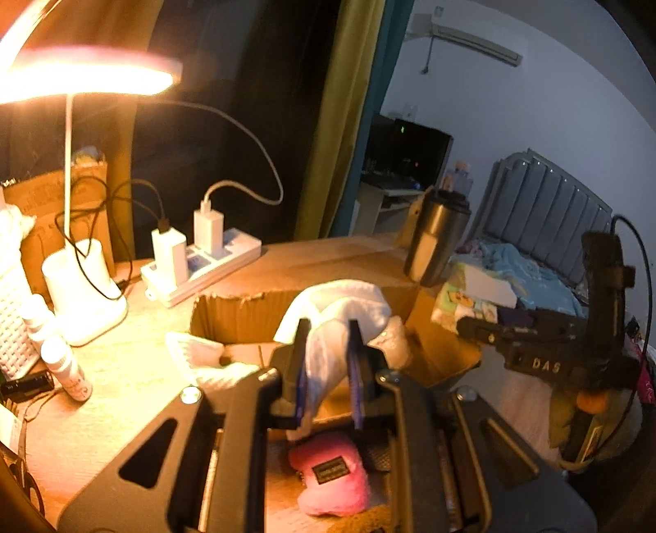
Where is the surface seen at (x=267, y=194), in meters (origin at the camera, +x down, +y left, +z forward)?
(-0.273, 0.224, 0.919)

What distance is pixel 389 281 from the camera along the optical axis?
430 millimetres

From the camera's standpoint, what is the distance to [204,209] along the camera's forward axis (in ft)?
1.044

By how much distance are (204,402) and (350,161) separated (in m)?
0.994

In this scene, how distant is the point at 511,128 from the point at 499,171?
0.403 m

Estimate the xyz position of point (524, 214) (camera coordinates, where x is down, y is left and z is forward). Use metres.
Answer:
(-0.418, -1.622, 1.553)

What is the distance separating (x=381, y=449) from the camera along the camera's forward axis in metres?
0.176

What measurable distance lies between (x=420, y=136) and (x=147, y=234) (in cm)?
172.8

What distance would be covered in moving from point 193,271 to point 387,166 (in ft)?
5.459

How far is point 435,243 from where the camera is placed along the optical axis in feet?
1.277

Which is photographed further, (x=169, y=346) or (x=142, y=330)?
(x=142, y=330)

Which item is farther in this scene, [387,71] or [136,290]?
[387,71]

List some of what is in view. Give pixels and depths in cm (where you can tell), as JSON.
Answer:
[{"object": "lit desk lamp", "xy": [82, 74]}, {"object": "white cloth", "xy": [340, 312], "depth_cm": 13.8}, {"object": "open cardboard box", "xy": [238, 312], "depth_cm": 22.5}]

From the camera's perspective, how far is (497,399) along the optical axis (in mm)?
231

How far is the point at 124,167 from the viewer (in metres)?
0.281

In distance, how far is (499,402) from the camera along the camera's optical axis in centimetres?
22.7

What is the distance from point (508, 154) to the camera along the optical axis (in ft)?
4.872

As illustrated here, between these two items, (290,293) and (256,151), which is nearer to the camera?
(290,293)
